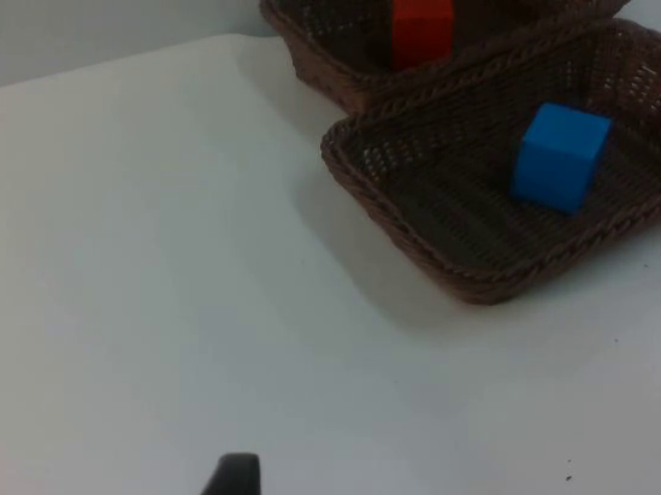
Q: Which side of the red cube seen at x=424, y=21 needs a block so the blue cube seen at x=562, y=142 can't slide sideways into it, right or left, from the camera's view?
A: right
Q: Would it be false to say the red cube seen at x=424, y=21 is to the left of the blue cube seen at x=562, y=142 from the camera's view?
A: no
